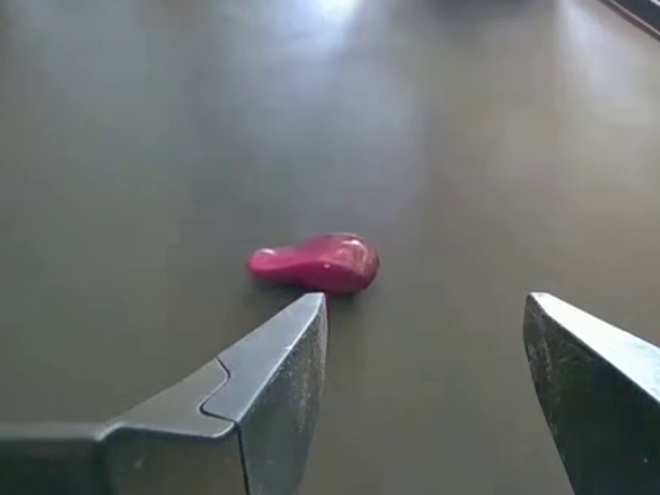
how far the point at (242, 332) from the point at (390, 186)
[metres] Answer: around 0.120 m
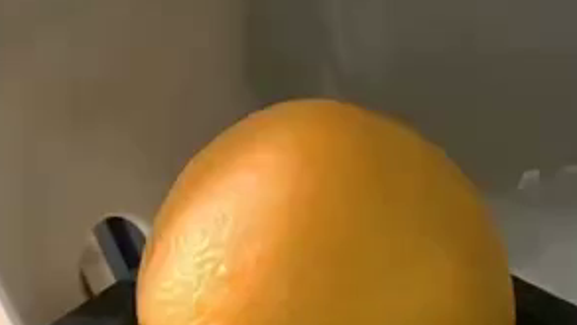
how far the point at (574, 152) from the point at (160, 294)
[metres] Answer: around 0.097 m
